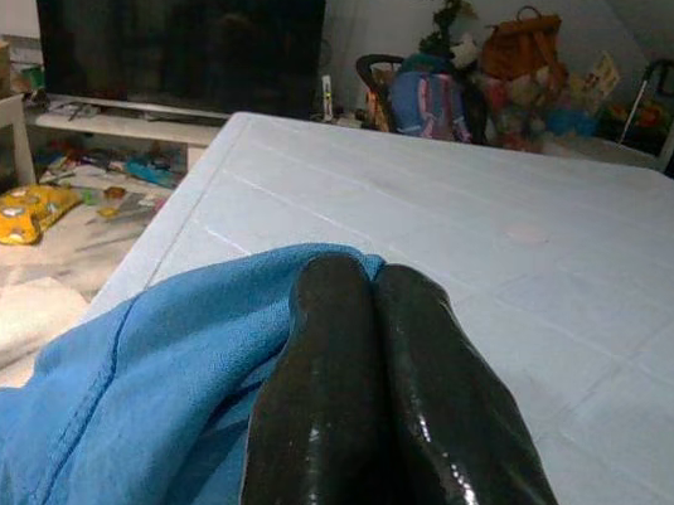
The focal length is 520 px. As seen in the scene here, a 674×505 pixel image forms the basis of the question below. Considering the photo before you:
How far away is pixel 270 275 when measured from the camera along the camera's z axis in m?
0.12

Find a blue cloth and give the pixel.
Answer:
(115, 414)

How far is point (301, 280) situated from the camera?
3.50 inches

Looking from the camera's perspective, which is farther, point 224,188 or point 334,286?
point 224,188

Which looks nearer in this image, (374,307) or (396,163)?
(374,307)

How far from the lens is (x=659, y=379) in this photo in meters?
0.38

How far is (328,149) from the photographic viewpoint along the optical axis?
83.4 cm

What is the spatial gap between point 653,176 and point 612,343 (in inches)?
26.99

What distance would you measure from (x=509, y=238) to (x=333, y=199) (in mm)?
207

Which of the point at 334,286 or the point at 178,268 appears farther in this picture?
the point at 178,268

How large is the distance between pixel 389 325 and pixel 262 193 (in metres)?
0.55

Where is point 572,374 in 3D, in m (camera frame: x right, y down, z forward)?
(0.170, 0.088, 0.375)

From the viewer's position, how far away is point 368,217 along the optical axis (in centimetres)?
58.9

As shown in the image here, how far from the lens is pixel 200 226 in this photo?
0.52 m

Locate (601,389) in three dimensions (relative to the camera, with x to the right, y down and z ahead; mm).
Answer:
(184, 96, 361)

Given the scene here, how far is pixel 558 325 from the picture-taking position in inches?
17.00

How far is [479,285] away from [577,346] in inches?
4.01

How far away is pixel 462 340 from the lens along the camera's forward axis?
7.1 cm
